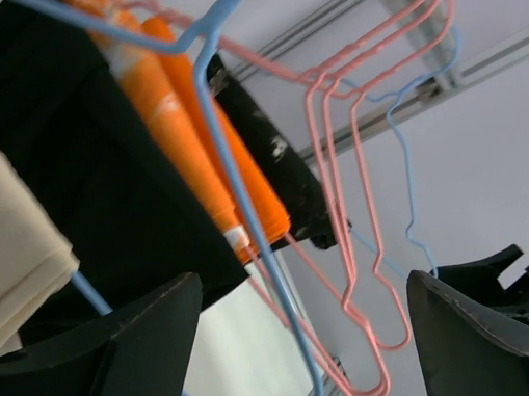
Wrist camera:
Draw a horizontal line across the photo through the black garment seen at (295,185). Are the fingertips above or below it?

The fingertips appear below the black garment seen at (295,185) in the photo.

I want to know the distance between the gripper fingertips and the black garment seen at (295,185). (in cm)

The separation between the fingertips and the black garment seen at (295,185) measures 36.0cm.

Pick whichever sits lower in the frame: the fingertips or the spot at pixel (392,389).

In the frame, the spot at pixel (392,389) appears lower than the fingertips.

